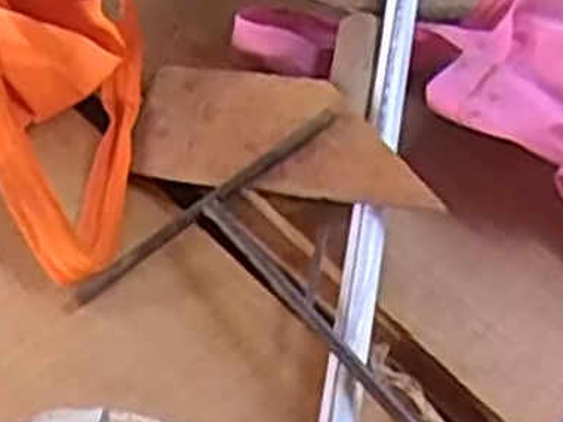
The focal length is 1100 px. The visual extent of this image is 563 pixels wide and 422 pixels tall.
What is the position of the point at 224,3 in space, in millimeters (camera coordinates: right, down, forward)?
(-38, -140, 737)

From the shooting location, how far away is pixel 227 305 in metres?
0.63

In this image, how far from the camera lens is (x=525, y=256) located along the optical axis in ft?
2.11

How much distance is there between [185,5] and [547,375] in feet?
1.12

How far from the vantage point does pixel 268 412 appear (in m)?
0.58

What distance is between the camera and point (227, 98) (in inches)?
26.91

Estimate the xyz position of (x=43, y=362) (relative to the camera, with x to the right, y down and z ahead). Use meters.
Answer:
(-0.126, 0.080, 0.592)

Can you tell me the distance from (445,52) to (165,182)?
0.20 m

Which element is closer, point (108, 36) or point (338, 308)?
point (338, 308)

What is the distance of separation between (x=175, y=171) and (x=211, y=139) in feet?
0.10

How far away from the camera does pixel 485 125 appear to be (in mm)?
650

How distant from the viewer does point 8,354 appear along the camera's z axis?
1.950 feet

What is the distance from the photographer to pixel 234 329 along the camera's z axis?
0.62 meters

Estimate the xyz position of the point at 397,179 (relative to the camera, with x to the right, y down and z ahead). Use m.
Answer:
(0.066, -0.018, 0.627)

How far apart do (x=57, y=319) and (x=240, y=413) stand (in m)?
0.12

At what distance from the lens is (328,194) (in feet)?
2.08

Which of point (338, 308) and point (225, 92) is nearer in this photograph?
point (338, 308)

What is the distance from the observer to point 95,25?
0.69 meters

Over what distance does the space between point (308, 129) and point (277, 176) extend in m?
0.03

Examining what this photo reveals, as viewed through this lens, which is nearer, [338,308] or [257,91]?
[338,308]

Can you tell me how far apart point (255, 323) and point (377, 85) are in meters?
0.17
